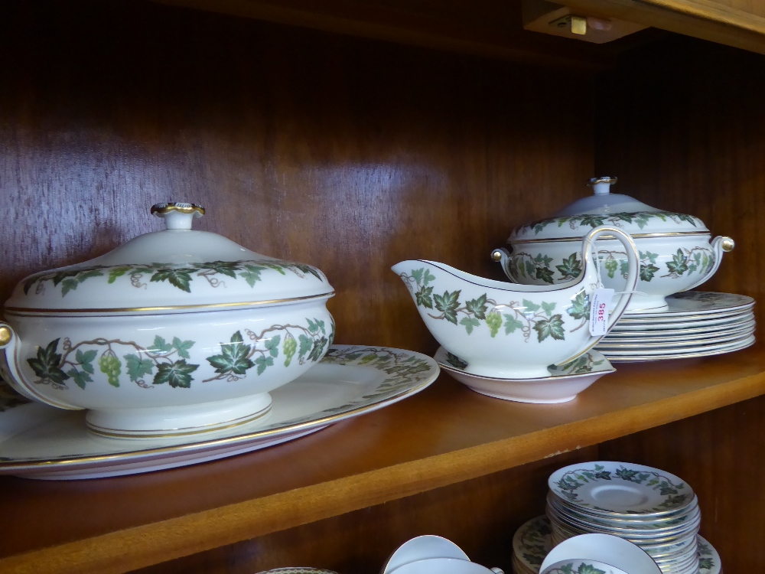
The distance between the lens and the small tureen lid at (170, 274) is 56.3 centimetres.
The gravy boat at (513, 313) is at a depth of 69.0 centimetres.
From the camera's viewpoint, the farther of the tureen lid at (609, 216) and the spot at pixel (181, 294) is the tureen lid at (609, 216).
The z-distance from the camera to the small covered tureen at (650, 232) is 81.0 centimetres.
